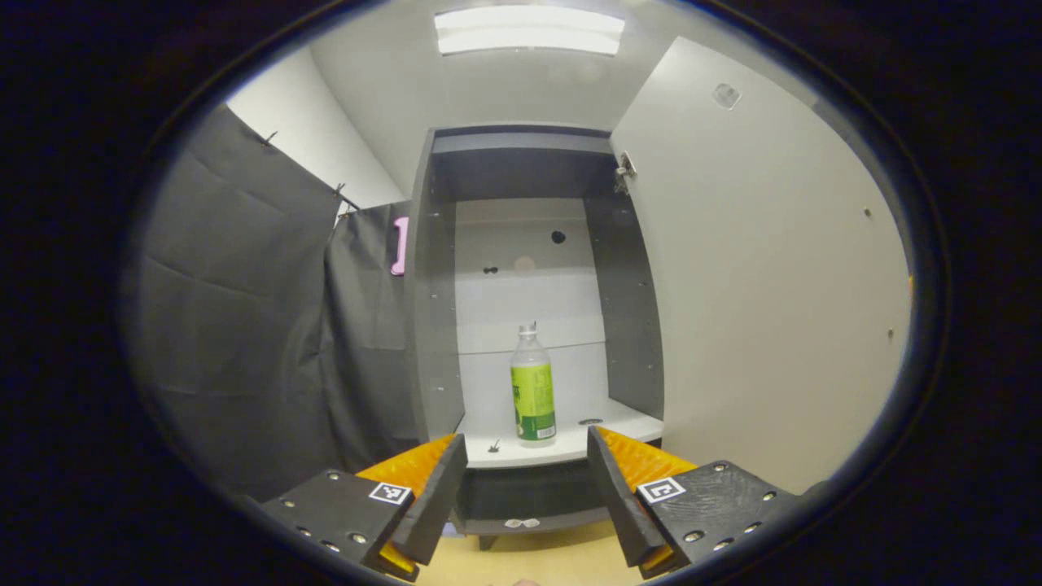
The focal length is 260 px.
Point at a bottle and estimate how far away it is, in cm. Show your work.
Pixel: (530, 363)
Endpoints: (512, 386), (552, 382)
Size in the image = √((552 − 512)² + (386 − 382)²) = 40 px
Physical size ≈ 6.1 cm
Distance from the camera = focal length × physical size ÷ size in the image = 260 × 6.1 ÷ 40 = 39.6 cm
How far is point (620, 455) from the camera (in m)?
0.10
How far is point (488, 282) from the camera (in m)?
0.66
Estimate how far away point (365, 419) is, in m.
0.81
